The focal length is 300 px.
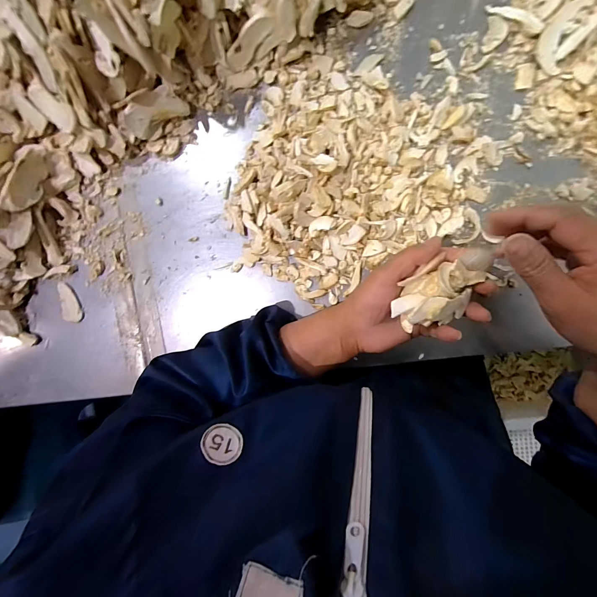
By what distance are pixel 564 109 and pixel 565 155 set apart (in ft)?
0.150

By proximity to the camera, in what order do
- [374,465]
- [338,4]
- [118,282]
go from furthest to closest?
[118,282] > [338,4] > [374,465]

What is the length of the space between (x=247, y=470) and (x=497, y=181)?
377 millimetres

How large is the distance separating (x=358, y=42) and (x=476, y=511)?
456 mm

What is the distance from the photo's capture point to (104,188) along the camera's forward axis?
390mm

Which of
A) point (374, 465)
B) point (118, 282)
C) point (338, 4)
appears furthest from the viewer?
point (118, 282)

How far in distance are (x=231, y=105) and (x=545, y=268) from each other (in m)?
0.363

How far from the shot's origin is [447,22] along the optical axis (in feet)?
1.078

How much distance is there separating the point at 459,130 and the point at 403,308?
0.692 ft

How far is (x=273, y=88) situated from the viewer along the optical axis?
35.1 centimetres

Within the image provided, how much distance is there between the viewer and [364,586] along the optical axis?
15.1cm

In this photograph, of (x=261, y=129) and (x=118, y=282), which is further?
(x=118, y=282)

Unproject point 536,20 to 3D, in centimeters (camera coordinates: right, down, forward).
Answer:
(24.3, -28.4, 30.6)

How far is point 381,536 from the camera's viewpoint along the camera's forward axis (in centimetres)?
17.1

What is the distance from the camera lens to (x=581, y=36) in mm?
296

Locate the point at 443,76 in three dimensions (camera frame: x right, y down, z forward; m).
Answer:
(0.160, -0.245, 0.330)

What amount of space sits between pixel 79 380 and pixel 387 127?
0.518 metres

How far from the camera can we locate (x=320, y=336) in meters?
0.320

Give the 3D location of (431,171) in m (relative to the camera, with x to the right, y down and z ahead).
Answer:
(0.150, -0.143, 0.337)

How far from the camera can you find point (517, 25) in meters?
0.314

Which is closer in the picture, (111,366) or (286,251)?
(286,251)

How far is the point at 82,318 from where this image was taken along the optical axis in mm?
411
